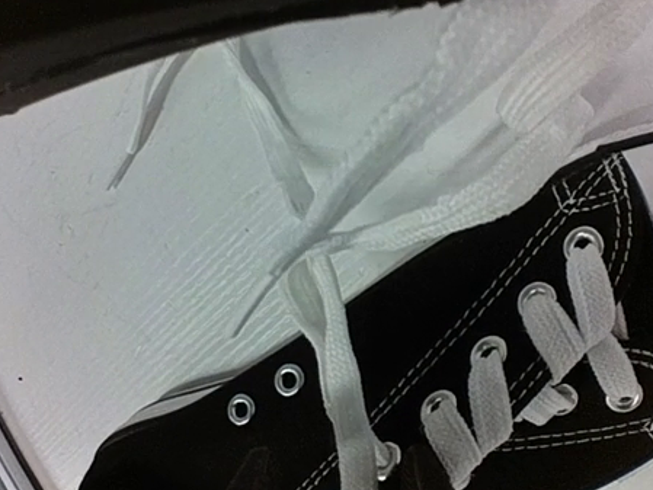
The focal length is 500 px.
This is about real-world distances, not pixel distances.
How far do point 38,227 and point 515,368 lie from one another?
0.212 metres

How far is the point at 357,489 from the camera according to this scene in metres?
0.098

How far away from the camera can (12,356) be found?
0.217 meters

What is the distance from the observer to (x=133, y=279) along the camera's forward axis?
0.191 metres

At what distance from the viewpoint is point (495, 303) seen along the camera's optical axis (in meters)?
0.114

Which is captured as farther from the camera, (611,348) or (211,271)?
(211,271)

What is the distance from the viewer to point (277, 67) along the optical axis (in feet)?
0.571

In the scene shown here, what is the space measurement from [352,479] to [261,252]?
92 millimetres

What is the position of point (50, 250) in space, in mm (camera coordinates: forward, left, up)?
(209, 128, -4)

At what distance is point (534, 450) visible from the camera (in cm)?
11.6

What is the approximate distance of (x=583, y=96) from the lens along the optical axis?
14.0 cm

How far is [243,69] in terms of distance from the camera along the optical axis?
0.585 feet

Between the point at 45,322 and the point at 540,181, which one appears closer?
the point at 540,181

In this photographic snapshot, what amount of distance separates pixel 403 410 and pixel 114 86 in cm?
17.7

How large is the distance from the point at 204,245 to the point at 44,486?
0.163 meters

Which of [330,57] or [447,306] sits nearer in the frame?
[447,306]

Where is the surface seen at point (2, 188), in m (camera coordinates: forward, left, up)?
(0.224, 0.170, 0.027)

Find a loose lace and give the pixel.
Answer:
[338,372]
